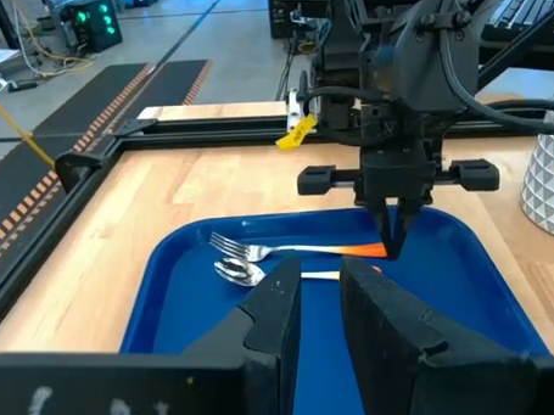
- the fork @ (255, 247) depth: 45 centimetres
- the spoon @ (240, 273) depth: 42 centimetres
- the spot at (264, 39) depth: 409 centimetres
- the spot at (5, 188) depth: 219 centimetres
